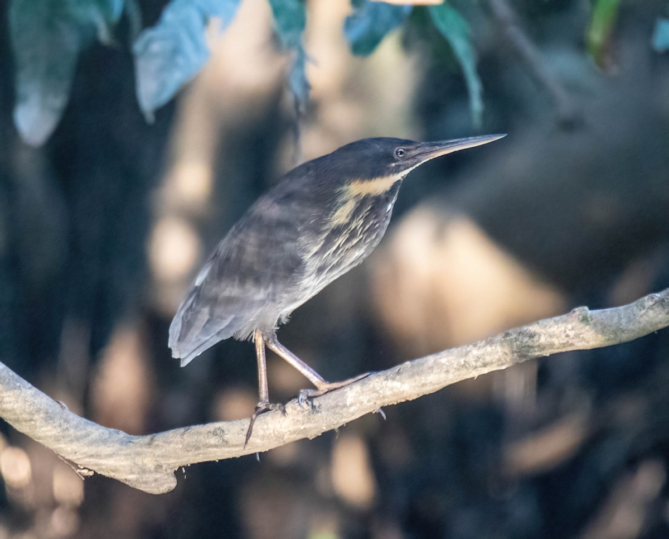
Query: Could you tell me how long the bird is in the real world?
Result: About 350 millimeters
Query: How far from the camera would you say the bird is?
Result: About 913 millimeters
